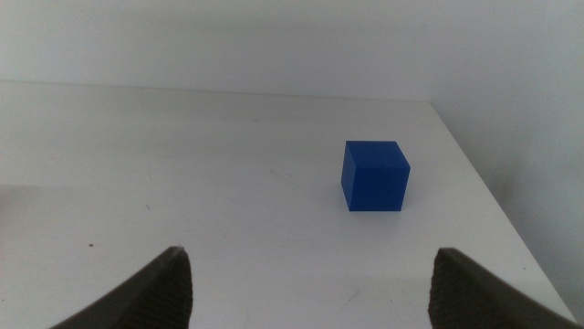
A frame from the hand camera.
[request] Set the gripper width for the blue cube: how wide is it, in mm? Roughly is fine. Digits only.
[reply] 65
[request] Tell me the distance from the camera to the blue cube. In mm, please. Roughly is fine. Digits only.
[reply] 379
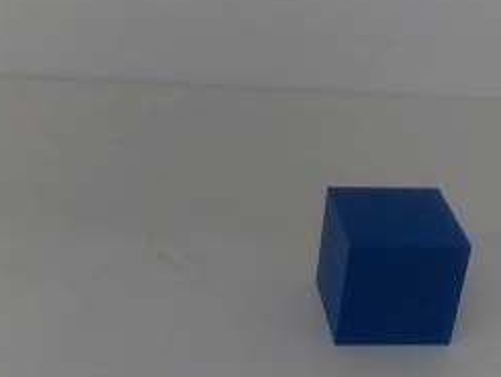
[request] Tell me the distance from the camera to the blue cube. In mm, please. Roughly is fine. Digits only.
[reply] 377
